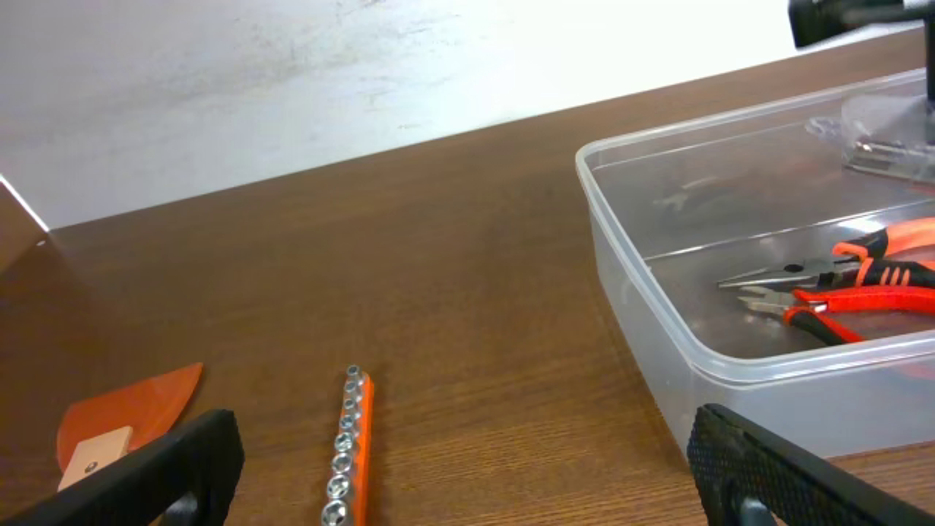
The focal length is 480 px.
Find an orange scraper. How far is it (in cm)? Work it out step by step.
Position in the image: (143, 406)
Opposite edges: (57, 442), (189, 398)
Size in pixels = sqrt((189 - 57)**2 + (442 - 398)**2) = 139 px
Actual size ~ 9.5 cm
Distance from the camera = focal length * actual size / size in pixels = 480 * 9.5 / 139 = 32.8 cm
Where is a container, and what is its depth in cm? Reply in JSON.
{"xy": [725, 196], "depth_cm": 32.2}
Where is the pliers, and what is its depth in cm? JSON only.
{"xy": [820, 272], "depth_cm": 29.3}
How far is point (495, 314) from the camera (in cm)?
34.1
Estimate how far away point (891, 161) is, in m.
0.315
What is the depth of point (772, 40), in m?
0.568
